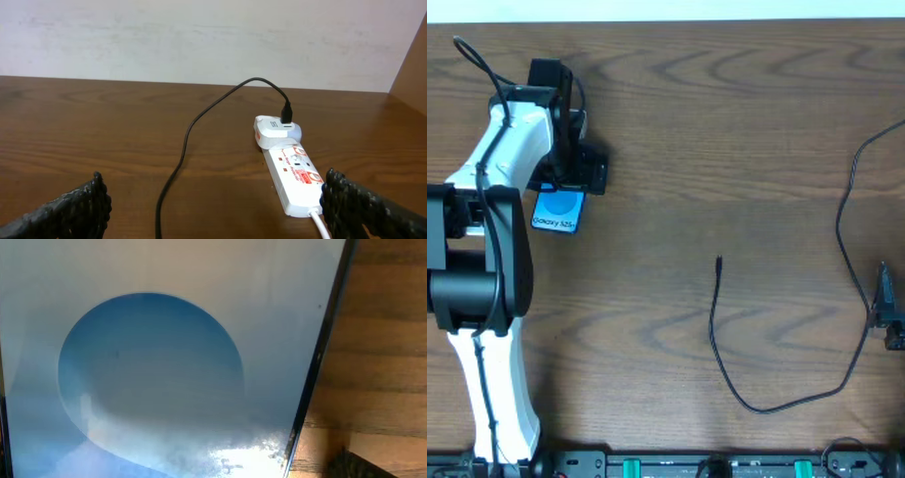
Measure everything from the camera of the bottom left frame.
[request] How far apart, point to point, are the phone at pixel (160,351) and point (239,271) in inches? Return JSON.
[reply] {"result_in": 1.0}
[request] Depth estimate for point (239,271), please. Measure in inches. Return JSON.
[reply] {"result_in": 2.7}
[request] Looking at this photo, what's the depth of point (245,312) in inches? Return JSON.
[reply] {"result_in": 2.9}
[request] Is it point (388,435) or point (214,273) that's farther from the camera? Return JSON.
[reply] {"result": "point (388,435)"}
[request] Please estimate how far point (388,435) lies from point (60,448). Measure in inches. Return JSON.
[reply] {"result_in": 3.5}
